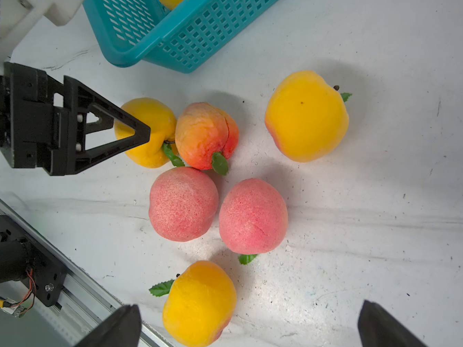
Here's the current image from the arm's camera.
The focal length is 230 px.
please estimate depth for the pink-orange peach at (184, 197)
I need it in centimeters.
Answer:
about 23.5 cm
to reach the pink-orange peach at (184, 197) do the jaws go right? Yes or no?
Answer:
no
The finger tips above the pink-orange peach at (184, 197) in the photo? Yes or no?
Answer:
no
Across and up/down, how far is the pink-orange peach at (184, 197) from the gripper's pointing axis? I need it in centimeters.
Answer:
left by 6.6 cm; down by 2.6 cm
